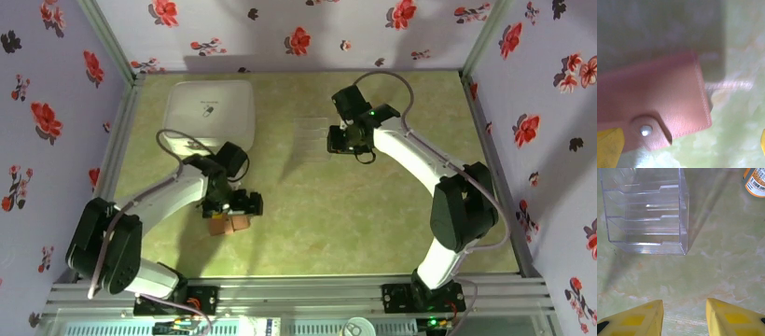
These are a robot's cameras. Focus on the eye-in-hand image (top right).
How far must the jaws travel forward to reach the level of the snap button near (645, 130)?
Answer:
9 mm
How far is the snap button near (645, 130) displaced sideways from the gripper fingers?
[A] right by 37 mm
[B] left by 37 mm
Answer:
[B] left by 37 mm
